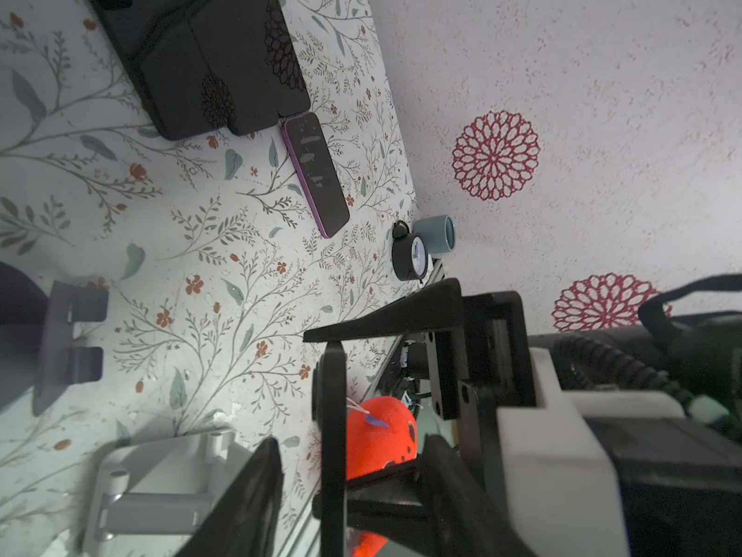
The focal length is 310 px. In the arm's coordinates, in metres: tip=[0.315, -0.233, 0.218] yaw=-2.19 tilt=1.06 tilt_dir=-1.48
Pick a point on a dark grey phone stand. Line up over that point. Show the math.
Dark grey phone stand: pixel (10, 338)
Going straight down, the gripper lands at: (343, 452)
Offset right in the picture ≈ -0.051 m
Offset up in the picture ≈ 0.031 m
Picture right, in the arm's axes = (cos(yaw), sin(yaw)) = (cos(-2.19), sin(-2.19)) = (-0.580, -0.814)
Picture up, in the arm's axes = (-sin(yaw), cos(yaw)) = (0.814, -0.580)
Move = offset right × picture right + offset up × picture up = -0.051 × (-0.580, -0.814) + 0.031 × (0.814, -0.580) = (0.055, 0.024) m
New position = tip + move = (0.315, -0.233) + (0.055, 0.024) = (0.370, -0.209) m
Length of the move = √(0.055² + 0.024²) = 0.060 m
Lined up already (within 0.02 m)? 0.060 ≥ 0.02, so no
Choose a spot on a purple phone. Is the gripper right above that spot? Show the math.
Purple phone: pixel (316, 181)
Going straight down, the gripper lands at: (343, 452)
Offset right in the picture ≈ 0.204 m (as if seen from straight overhead; perspective puts the point's pixel left of the landing spot)
Offset up in the picture ≈ 0.210 m
Picture right, in the arm's axes = (cos(yaw), sin(yaw)) = (cos(-2.19), sin(-2.19)) = (-0.580, -0.814)
Picture up, in the arm's axes = (-sin(yaw), cos(yaw)) = (0.814, -0.580)
Move = offset right × picture right + offset up × picture up = 0.204 × (-0.580, -0.814) + 0.210 × (0.814, -0.580) = (0.053, -0.288) m
New position = tip + move = (0.315, -0.233) + (0.053, -0.288) = (0.368, -0.521) m
Length of the move = √(0.053² + (-0.288)²) = 0.293 m
Lined up (within 0.02 m)? 0.293 ≥ 0.02, so no
